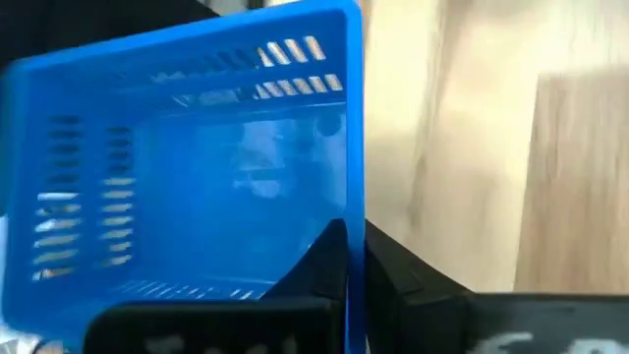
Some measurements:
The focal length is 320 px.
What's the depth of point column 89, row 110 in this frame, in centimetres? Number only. 18.1
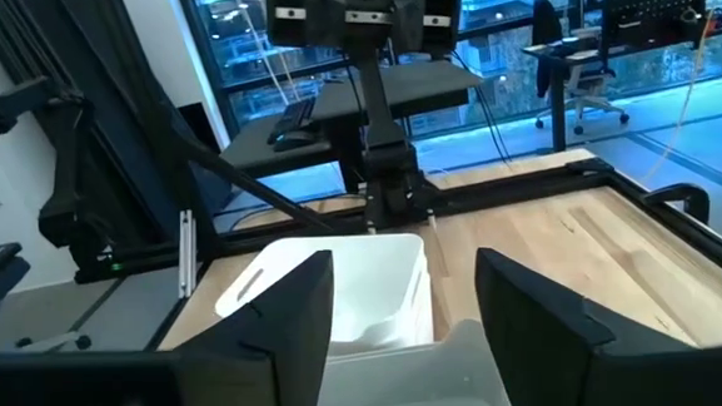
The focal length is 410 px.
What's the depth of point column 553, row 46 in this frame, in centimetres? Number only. 261.9
